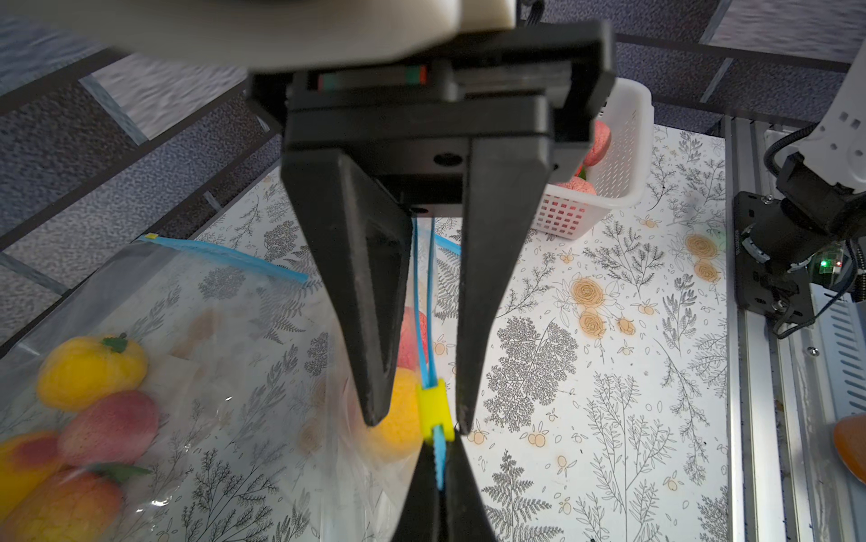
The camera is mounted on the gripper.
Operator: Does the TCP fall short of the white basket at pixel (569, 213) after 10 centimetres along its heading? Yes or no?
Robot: yes
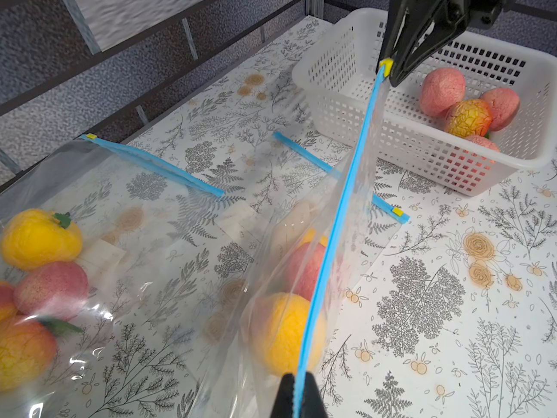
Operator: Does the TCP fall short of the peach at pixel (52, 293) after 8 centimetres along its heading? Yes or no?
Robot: yes
